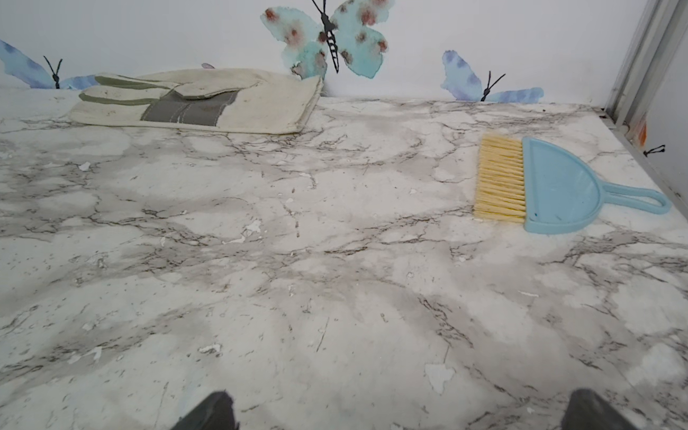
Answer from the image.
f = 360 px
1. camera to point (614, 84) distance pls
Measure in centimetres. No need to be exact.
40 centimetres
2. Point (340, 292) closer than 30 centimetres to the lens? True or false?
true
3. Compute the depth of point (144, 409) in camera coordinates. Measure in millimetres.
192 millimetres
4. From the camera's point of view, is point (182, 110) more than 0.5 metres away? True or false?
false
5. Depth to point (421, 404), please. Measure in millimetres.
178 millimetres
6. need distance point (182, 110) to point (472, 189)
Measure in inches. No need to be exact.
12 inches
